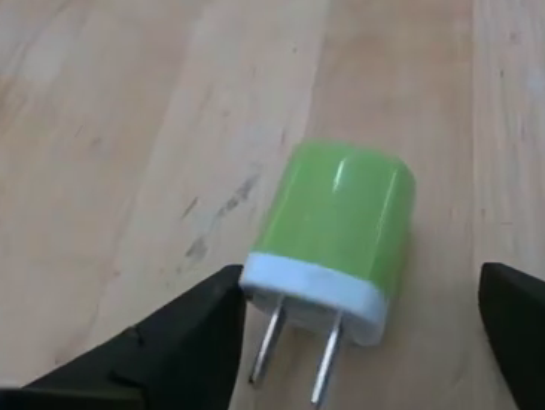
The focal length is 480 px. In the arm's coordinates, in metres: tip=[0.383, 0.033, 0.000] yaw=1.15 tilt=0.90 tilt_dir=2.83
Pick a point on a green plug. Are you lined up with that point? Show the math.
Green plug: at (331, 234)
Where the gripper would land if lowered vertically: (361, 280)
Offset right in the picture: about -0.004 m
Offset up in the picture: about -0.002 m
Picture right, in the arm's axes = (cos(yaw), sin(yaw)) = (cos(1.15), sin(1.15)) = (0.408, 0.913)
Picture up, in the arm's axes = (-sin(yaw), cos(yaw)) = (-0.913, 0.408)
Move = offset right * picture right + offset up * picture up = -0.004 * (0.408, 0.913) + (-0.002) * (-0.913, 0.408) = (0.000, -0.004) m
Target = tip + move = (0.383, 0.033) + (0.000, -0.004) = (0.383, 0.029) m
Length of the move = sqrt(0.000^2 + (-0.004)^2) = 0.004 m
Lined up (within 0.02 m)? 0.004 < 0.02, so yes
